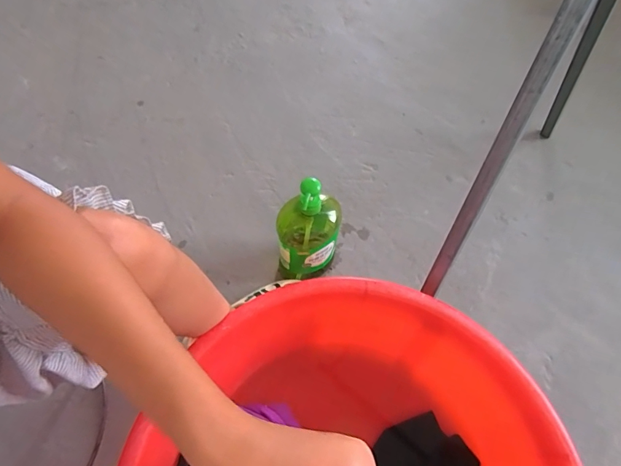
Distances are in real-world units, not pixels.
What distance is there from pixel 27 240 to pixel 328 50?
3.578ft

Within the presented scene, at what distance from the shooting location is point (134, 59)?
45.41 inches

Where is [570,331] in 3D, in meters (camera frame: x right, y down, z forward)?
(0.510, 0.192, 0.789)

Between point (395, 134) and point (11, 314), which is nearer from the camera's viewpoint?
point (11, 314)

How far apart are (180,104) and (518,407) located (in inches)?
39.18

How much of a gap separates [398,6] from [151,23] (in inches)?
31.40

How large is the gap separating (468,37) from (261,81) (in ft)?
2.227

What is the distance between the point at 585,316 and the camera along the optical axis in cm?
80.3

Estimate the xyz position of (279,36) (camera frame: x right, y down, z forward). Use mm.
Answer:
(-94, -592, 1211)

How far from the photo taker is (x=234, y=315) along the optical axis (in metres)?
0.584

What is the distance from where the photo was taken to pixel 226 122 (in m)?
1.029

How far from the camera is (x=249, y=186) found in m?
0.930

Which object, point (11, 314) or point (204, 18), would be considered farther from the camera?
point (204, 18)

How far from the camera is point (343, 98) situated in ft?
3.520

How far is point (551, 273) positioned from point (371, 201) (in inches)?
16.04

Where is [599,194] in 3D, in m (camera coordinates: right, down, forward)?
(0.678, -0.090, 0.943)

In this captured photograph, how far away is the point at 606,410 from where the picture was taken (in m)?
0.727

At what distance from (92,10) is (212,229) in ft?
3.089

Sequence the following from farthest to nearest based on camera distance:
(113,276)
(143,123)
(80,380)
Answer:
(143,123), (80,380), (113,276)

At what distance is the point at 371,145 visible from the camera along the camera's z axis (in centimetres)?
100.3

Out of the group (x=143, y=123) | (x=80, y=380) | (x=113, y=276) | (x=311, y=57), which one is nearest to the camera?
(x=113, y=276)

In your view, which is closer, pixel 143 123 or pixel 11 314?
pixel 11 314

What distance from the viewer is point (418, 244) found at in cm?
86.3
